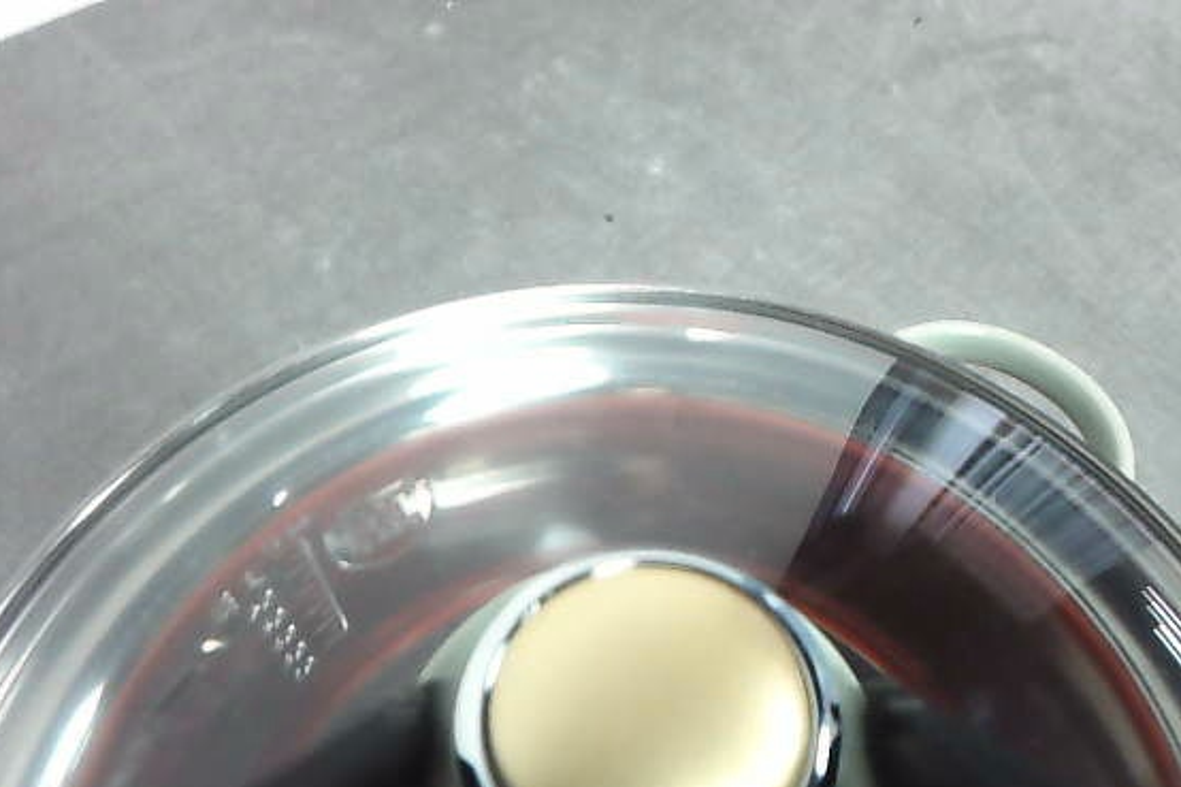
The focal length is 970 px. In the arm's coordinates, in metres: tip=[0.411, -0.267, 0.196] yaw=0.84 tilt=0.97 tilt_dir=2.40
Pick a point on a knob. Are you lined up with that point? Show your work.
Knob: pixel (651, 730)
Where the gripper would land, going straight down: (652, 708)
Gap right in the image ≈ -0.001 m
Gap up in the image ≈ -0.009 m
Image right, in the arm's axes = (cos(yaw), sin(yaw)) = (cos(0.84), sin(0.84)) = (0.667, 0.745)
Image up, in the arm's axes = (-sin(yaw), cos(yaw)) = (-0.745, 0.667)
Move = gap right × image right + gap up × image up = -0.001 × (0.667, 0.745) + (-0.009) × (-0.745, 0.667) = (0.006, -0.007) m
New position = tip + move = (0.411, -0.267) + (0.006, -0.007) = (0.417, -0.274) m
Distance to move = √(0.006² + (-0.007)²) = 0.009 m
Lined up (within 0.02 m)? 0.009 < 0.02, so yes
